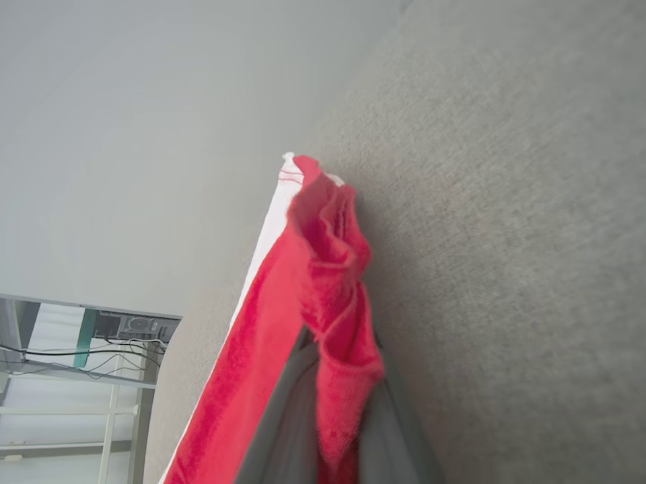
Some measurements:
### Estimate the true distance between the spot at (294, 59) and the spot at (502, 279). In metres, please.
0.44 m

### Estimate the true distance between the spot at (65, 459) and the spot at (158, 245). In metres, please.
1.82 m

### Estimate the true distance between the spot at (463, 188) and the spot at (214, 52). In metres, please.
0.43 m

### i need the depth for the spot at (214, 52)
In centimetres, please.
43 cm

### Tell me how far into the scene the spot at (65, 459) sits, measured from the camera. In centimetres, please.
173 cm

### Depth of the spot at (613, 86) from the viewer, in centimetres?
8 cm

